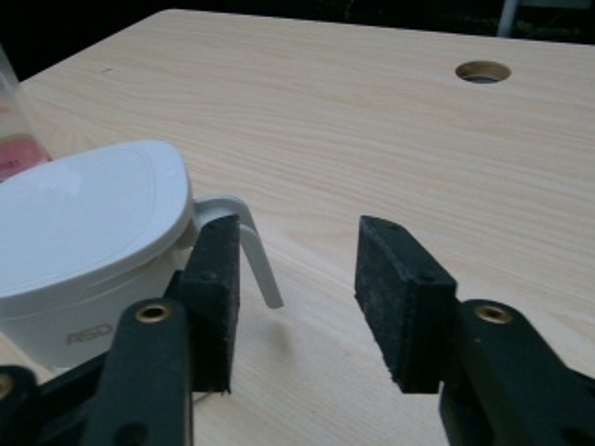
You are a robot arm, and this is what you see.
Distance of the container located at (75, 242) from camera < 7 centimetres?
no
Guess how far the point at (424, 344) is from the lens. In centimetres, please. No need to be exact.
8 centimetres
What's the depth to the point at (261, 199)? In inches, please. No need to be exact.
12 inches
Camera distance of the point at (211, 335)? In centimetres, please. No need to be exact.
7 centimetres
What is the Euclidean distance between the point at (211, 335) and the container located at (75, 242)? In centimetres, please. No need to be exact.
8 centimetres
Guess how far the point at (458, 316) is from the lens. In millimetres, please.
72 millimetres
